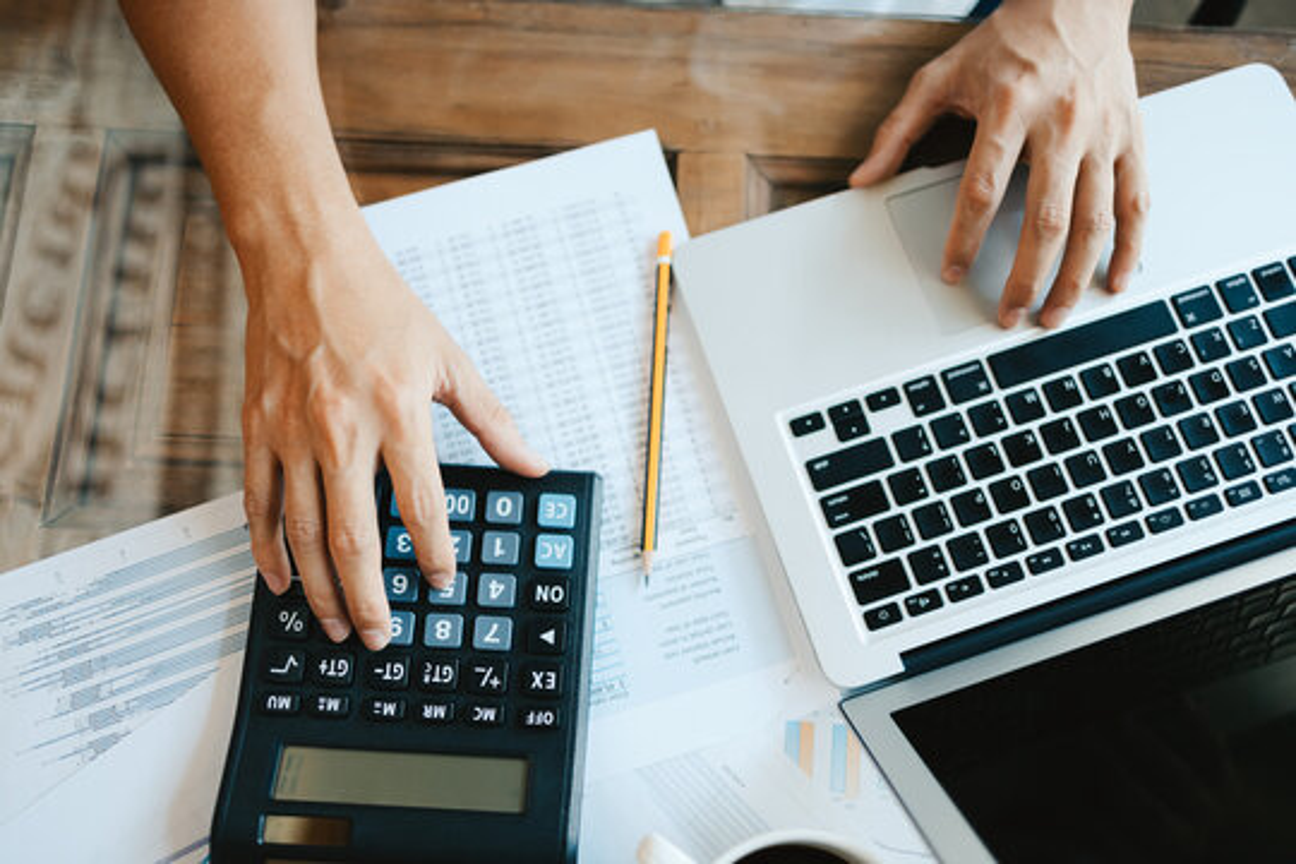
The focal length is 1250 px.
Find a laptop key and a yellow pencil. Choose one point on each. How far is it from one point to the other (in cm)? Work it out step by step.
Laptop key: pixel (850, 464), depth ≈ 54.3 cm
Yellow pencil: pixel (656, 409), depth ≈ 57.1 cm
Gap across the image ≈ 8.8 cm
Depth gap = 57.1 − 54.3 = 2.8 cm
Total distance = √(gap across the image² + depth gap²) = √(8.8² + 2.8²) = 9.2 cm
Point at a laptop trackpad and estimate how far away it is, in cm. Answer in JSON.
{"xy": [990, 262], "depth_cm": 57.7}
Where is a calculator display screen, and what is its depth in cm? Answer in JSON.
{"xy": [402, 778], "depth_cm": 50.0}
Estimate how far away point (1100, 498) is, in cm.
53.6
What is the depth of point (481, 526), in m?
0.531
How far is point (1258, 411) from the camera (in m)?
0.544
